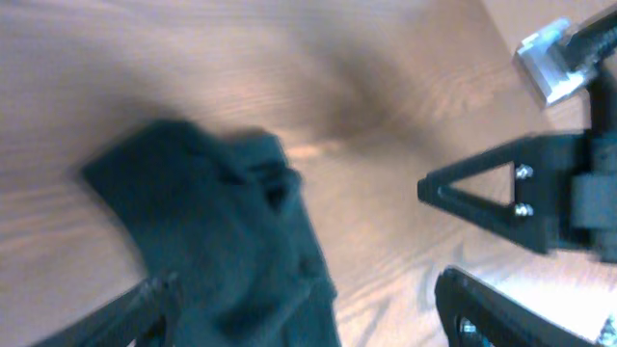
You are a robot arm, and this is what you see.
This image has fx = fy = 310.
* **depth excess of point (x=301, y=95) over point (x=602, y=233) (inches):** 10
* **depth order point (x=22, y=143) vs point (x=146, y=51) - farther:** point (x=146, y=51)
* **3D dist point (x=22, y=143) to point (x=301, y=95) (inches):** 11
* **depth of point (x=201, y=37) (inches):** 14
